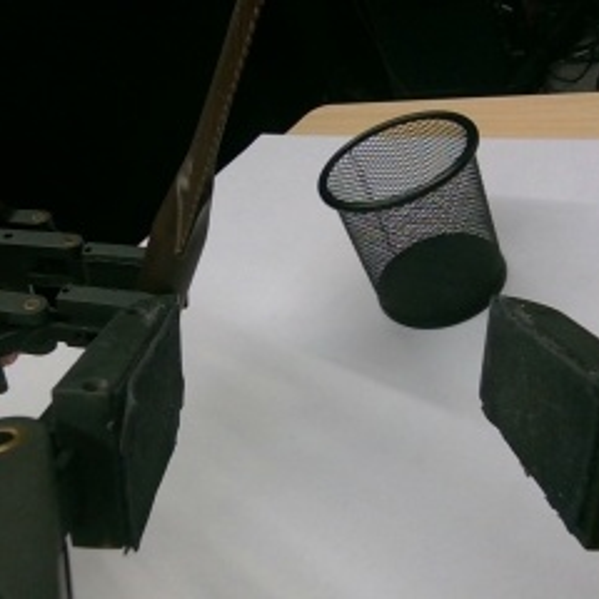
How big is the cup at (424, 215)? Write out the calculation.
Physical span ≈ 12.6 cm
Opposite edges: (379, 125), (473, 312)
Span in the image = sqrt((473 - 379)^2 + (312 - 125)^2) = 209 px
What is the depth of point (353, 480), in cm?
28.1
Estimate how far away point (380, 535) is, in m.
0.254
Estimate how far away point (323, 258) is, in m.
0.430
